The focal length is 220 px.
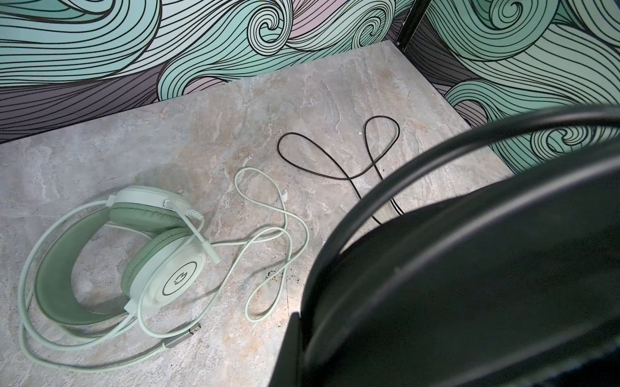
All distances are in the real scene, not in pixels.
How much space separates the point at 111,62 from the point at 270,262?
1.475 ft

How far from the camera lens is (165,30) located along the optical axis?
1.329ft

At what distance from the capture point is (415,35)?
703 mm

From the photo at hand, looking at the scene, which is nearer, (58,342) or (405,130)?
(58,342)

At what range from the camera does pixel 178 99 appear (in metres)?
0.481

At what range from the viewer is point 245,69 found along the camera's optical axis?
0.543 meters

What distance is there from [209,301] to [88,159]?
33.6 centimetres

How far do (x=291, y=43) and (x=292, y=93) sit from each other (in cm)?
12.7

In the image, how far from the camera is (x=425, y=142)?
0.549 m

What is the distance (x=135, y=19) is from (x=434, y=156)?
0.529 m

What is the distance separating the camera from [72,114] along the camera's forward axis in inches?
16.87

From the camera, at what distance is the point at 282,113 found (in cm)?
51.3

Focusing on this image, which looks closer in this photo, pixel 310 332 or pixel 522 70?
pixel 310 332

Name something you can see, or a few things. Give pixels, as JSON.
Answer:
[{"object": "pale cable", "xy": [274, 231]}]

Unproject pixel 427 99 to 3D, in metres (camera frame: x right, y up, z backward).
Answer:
(0.348, 0.266, -0.618)

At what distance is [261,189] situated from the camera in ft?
1.406

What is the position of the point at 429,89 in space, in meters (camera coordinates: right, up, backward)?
(0.364, 0.300, -0.635)

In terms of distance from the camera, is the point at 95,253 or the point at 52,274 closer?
the point at 52,274
